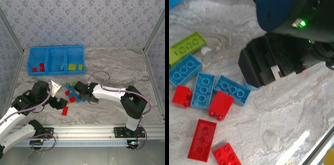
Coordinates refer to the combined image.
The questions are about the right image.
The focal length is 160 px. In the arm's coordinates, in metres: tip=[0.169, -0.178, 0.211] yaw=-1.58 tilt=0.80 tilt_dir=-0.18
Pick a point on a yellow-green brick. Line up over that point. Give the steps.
Yellow-green brick: at (184, 47)
Where the gripper would land: (225, 156)
Gap right in the picture ≈ -0.090 m
Gap up in the picture ≈ 0.202 m
Picture right, in the arm's axes = (cos(yaw), sin(yaw)) = (cos(-1.58), sin(-1.58)) = (-0.009, -1.000)
Picture up, in the arm's axes = (-sin(yaw), cos(yaw)) = (1.000, -0.009)
Move = gap right · picture right + gap up · picture up = -0.090 · (-0.009, -1.000) + 0.202 · (1.000, -0.009) = (0.203, 0.088) m
New position = tip + move = (0.169, -0.178) + (0.203, 0.088) = (0.372, -0.090) m
Distance to move = √(0.203² + 0.088²) = 0.221 m
Already lined up (within 0.02 m)? 0.221 ≥ 0.02, so no
